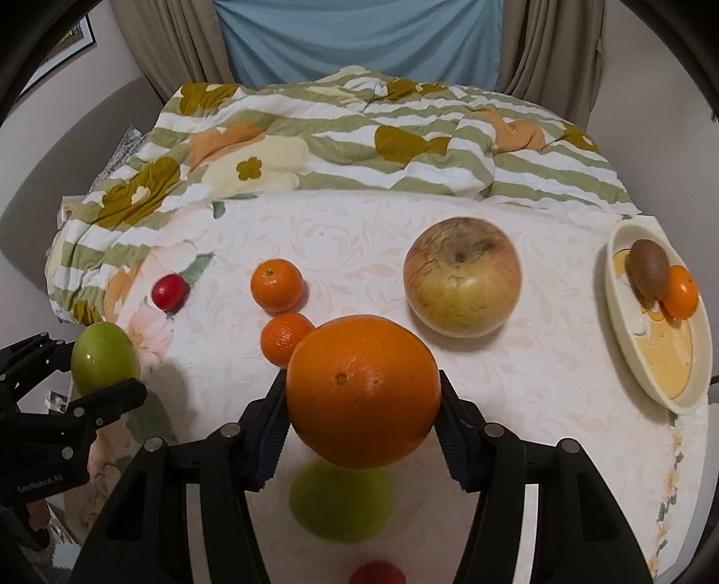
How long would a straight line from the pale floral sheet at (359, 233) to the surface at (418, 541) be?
23.0 cm
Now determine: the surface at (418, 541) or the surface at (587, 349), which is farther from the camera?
The surface at (587, 349)
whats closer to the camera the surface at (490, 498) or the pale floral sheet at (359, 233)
The surface at (490, 498)
